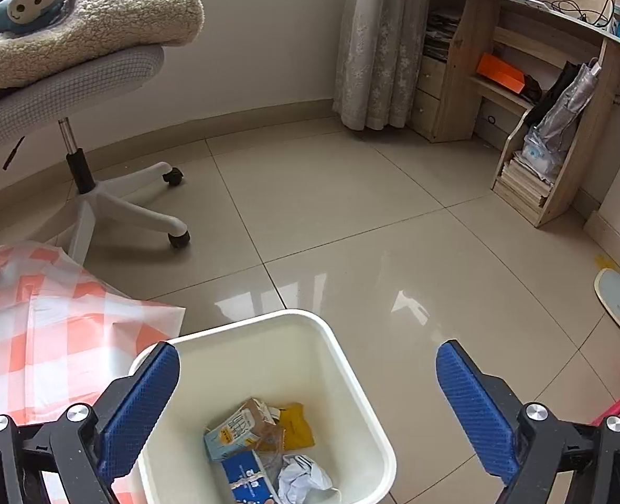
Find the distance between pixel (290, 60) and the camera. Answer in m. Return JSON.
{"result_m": 1.178}

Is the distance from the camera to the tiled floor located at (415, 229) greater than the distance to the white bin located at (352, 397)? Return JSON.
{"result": true}

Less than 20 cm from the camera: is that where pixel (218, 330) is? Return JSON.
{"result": false}

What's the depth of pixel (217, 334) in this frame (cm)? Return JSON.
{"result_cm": 33.3}

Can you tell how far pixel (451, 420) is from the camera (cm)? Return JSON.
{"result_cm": 50.9}

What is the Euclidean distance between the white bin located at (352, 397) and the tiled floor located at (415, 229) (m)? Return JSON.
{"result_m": 0.679}

